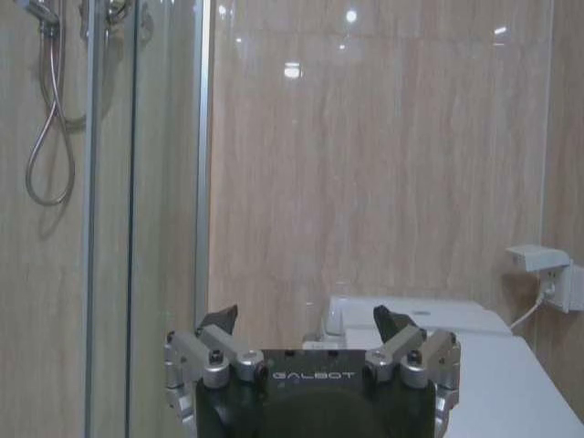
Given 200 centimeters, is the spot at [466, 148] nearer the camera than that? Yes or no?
Yes
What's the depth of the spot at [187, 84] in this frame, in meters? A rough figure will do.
0.88 meters
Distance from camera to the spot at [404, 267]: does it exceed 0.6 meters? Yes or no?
Yes
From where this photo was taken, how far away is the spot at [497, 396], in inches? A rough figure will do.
20 inches
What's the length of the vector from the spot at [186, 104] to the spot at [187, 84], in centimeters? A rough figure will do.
6 centimeters
